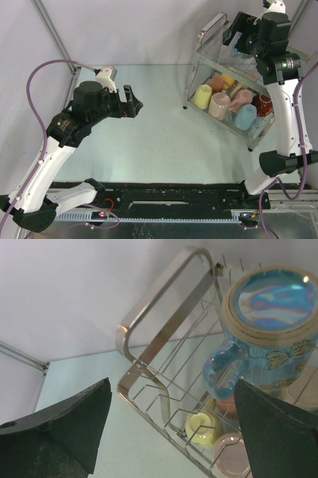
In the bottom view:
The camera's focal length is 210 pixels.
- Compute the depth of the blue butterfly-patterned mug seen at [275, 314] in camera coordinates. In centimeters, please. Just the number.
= 16.5
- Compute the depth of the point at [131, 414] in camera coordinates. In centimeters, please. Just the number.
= 69.5
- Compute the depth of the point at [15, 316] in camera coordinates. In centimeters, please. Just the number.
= 69.9
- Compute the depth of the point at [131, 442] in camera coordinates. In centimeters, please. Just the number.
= 65.0
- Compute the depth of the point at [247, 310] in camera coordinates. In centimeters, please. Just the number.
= 17.5
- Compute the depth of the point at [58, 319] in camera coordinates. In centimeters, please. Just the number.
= 69.5
